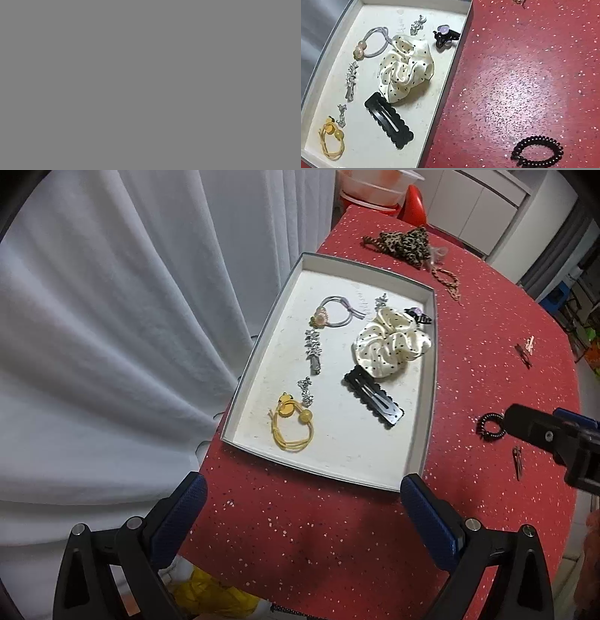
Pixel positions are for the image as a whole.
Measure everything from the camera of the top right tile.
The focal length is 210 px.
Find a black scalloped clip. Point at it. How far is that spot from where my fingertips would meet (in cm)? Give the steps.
Where the fingertips would meet: pixel (441, 167), depth ≈ 12.9 cm
Black scalloped clip: pixel (389, 120), depth ≈ 26.8 cm
Forward = object depth − fingertip depth = 26.8 − 12.9 = 13.9 cm
Right of the fingertips ≈ -6.8 cm
Down from the fingertips ≈ -2.3 cm
Total distance = √(forward² + right² + down²) = √(13.9² + (-6.8)² + (-2.3)²) = 15.6 cm
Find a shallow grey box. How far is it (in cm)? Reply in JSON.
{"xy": [446, 83], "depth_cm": 24.3}
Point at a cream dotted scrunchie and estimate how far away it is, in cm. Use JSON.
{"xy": [407, 73], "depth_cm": 22.0}
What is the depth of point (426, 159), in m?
0.256
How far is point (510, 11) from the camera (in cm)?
28.2
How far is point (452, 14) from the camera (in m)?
0.290
